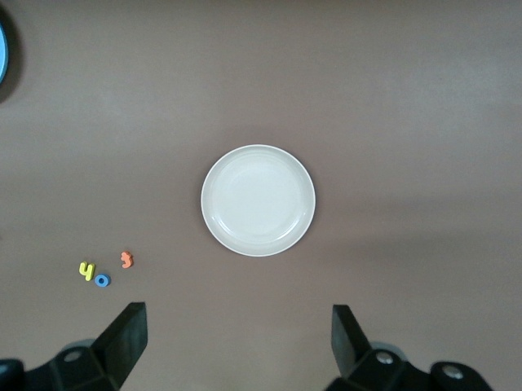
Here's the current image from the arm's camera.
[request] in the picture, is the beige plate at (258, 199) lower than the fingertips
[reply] no
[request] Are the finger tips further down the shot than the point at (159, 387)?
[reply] no
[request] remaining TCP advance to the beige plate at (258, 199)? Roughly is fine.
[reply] about 41 cm
